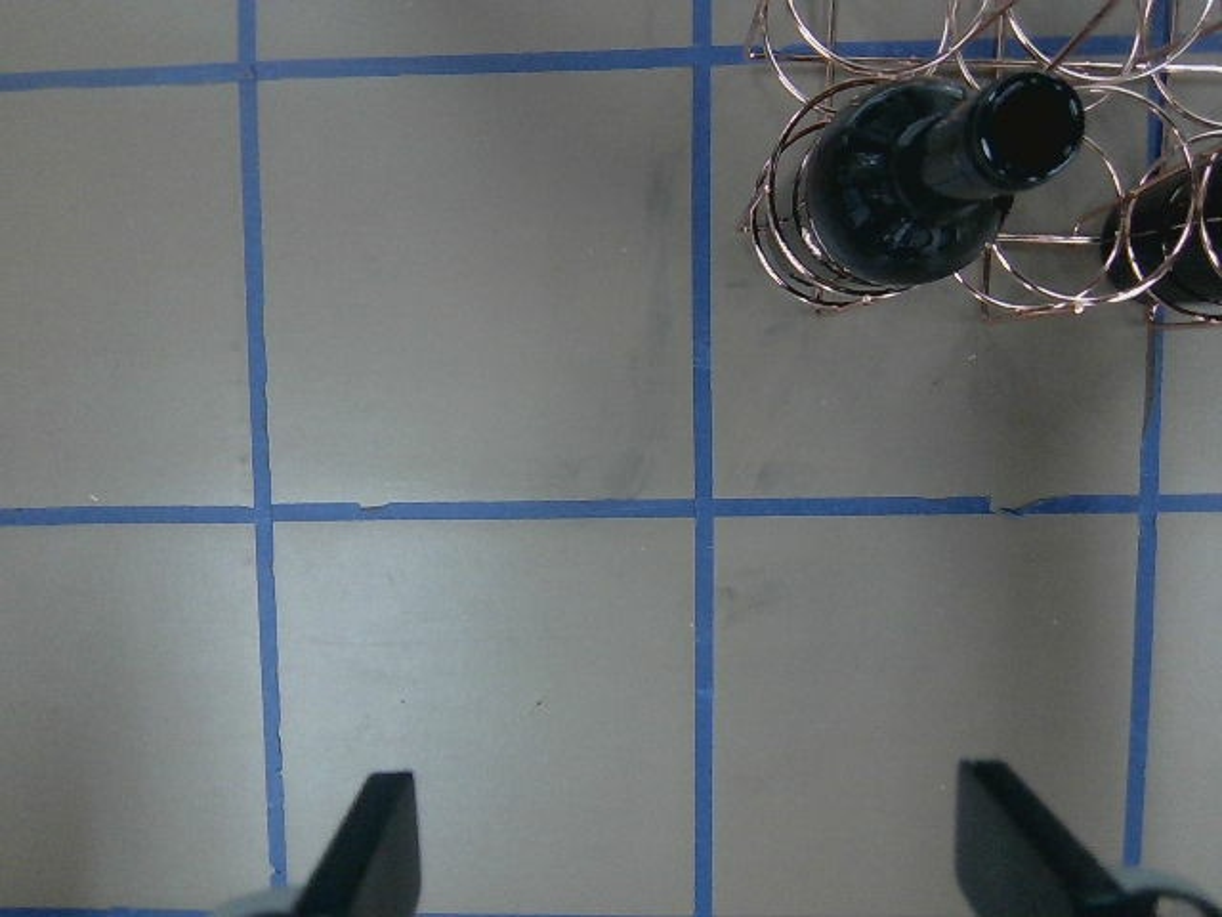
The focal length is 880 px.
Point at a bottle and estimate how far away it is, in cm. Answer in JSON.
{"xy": [913, 172], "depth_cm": 27.2}
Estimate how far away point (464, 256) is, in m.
0.473
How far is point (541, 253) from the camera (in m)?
0.472
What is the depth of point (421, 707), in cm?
49.6
